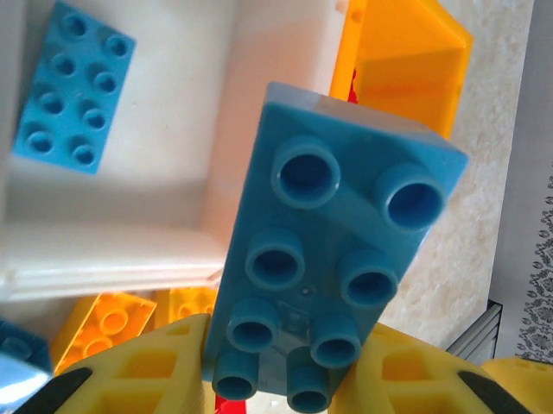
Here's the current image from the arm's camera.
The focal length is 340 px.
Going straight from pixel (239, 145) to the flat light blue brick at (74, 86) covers 81 mm.
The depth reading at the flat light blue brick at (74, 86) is 138 mm.
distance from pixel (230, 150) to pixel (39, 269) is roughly 107 mm
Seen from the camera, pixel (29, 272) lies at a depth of 125 mm.
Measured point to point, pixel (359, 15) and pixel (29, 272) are 171 mm apart.
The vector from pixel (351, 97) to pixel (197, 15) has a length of 109 mm.
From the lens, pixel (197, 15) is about 182 mm away.
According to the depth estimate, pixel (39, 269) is 127 mm from the camera.
